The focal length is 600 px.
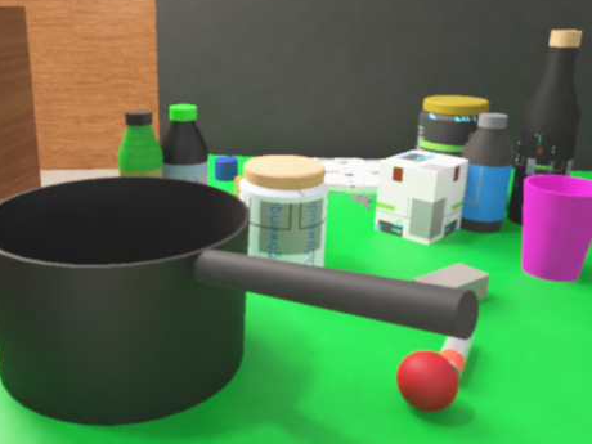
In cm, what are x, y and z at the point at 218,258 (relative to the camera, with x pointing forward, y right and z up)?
(36.6, -4.8, -2.2)

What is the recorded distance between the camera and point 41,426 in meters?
0.38

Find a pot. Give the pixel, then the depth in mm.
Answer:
[156,309], 368 mm

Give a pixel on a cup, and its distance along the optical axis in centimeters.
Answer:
[559, 224], 62.2 centimeters

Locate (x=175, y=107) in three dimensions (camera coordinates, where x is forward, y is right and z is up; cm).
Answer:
(66.9, -13.6, 13.0)

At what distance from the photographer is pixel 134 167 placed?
2.075 feet

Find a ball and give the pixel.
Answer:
(427, 381)

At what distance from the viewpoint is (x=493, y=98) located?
3.462ft

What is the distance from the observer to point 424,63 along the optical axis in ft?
3.42

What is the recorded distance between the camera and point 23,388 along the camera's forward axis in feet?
1.28

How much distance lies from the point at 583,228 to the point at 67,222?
18.97 inches

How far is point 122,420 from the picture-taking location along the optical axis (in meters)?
0.39

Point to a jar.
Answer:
(286, 207)

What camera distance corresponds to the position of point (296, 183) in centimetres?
56.3

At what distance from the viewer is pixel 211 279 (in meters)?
0.37
